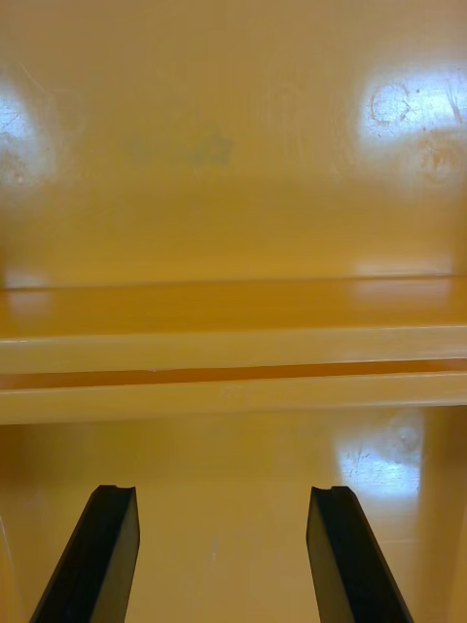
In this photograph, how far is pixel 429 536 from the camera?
257 mm

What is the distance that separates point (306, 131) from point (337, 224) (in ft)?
0.155

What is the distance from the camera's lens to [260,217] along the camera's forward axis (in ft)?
0.638

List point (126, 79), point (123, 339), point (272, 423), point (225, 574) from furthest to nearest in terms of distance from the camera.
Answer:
point (225, 574) > point (272, 423) > point (126, 79) > point (123, 339)

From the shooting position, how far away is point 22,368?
0.480 ft

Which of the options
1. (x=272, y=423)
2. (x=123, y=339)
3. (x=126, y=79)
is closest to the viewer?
(x=123, y=339)

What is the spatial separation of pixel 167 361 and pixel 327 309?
0.232ft

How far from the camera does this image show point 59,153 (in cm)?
18.4

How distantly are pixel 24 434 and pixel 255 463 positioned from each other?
5.50 inches

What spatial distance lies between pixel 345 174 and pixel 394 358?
0.095 meters

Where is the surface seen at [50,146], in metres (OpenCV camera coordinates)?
(-0.084, -0.079, 0.183)

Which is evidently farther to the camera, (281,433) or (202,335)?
(281,433)

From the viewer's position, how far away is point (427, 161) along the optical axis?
18.8cm

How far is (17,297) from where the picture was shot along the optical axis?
0.194 metres

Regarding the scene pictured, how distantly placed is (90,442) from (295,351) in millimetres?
149

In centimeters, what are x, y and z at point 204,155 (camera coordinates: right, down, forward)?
(-1.0, -7.5, 18.5)

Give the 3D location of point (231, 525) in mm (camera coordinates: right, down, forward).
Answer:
(4, 140, 249)

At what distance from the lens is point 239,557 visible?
0.257 m

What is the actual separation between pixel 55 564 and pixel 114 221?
0.757 feet

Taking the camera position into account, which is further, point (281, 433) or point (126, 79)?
point (281, 433)

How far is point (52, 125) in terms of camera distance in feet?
0.591

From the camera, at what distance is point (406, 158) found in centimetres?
18.8

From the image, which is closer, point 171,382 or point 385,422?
point 171,382
